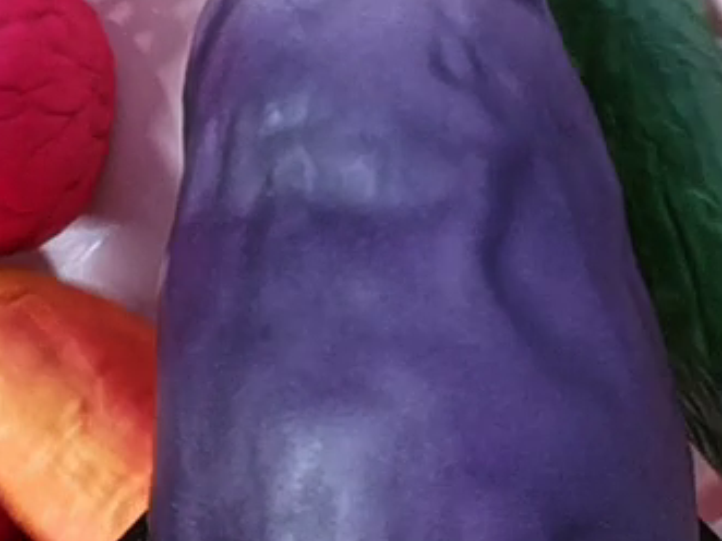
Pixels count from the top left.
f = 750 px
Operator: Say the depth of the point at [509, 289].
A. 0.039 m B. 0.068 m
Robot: B
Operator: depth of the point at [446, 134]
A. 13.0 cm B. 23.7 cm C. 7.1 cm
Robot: C
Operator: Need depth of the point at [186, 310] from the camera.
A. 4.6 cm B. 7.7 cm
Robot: B
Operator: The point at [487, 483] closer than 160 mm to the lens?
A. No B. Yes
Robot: B
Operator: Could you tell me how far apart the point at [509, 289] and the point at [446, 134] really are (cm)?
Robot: 1.6 cm
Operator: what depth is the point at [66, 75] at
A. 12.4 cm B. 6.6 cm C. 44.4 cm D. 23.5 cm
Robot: A
